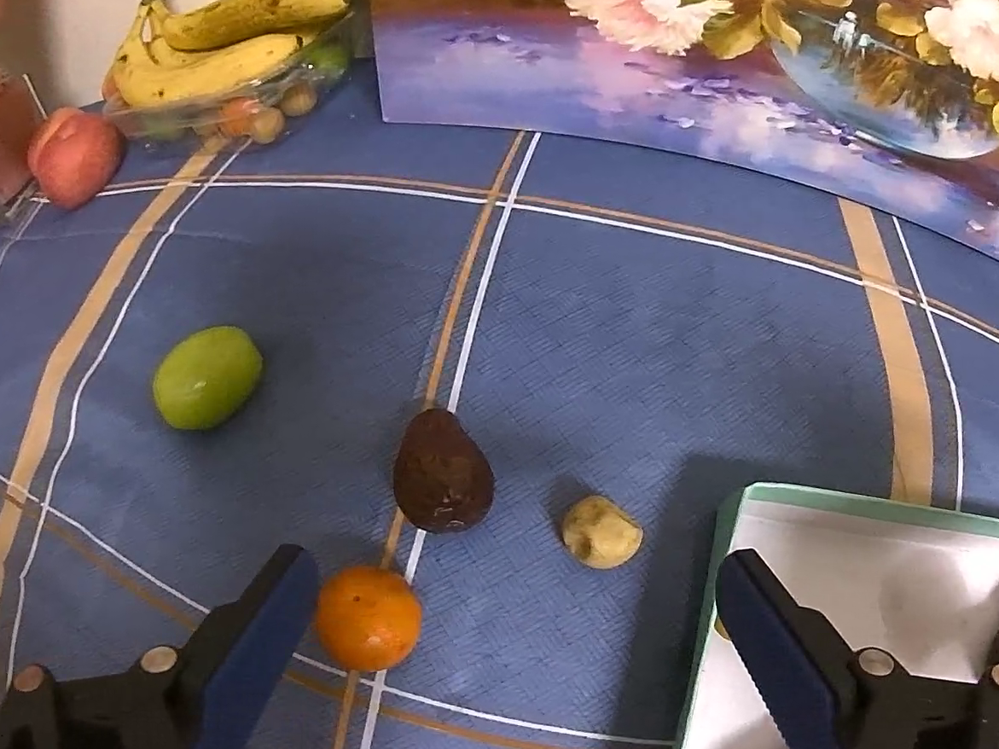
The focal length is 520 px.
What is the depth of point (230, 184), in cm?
27.5
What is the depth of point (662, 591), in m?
0.172
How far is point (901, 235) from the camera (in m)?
0.248
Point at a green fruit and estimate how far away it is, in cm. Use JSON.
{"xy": [207, 376], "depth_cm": 18.4}
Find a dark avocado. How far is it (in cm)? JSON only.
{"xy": [443, 471], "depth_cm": 16.9}
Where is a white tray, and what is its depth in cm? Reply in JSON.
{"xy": [921, 513], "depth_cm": 15.3}
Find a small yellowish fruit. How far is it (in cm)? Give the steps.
Location: (600, 531)
Opposite edges: (575, 557), (623, 510)
Apparent size = sqrt((623 - 575)^2 + (557 - 510)^2) = 67 px
True size: about 2.3 cm
Distance from the camera = focal length * true size / apparent size = 520 * 2.3 / 67 = 17.9 cm
